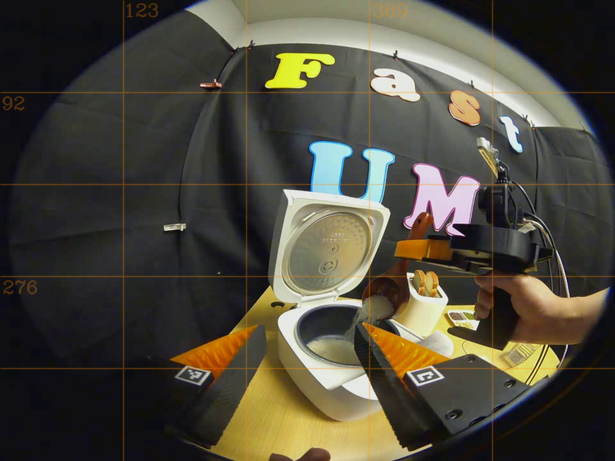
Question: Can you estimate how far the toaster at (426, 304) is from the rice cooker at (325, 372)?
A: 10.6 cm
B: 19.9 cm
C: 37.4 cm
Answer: C

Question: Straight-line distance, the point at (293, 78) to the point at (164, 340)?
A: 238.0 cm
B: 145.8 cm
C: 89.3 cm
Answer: B

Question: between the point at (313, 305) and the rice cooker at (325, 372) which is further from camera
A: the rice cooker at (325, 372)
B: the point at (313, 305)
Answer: B

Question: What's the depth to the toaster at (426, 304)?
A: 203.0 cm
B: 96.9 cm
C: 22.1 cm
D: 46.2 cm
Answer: D

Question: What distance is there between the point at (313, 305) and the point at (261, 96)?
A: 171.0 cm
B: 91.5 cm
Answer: B

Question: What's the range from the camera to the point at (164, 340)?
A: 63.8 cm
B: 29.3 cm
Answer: A

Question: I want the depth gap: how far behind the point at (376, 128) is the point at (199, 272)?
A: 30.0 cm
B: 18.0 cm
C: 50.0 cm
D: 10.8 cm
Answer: D

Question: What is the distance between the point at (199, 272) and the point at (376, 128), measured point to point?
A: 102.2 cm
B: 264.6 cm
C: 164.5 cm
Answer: A

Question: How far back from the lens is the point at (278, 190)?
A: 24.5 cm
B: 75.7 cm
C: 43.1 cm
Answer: B

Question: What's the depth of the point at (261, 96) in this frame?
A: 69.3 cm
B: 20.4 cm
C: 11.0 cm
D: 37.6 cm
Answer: A

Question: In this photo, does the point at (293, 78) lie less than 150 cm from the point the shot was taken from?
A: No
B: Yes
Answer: B

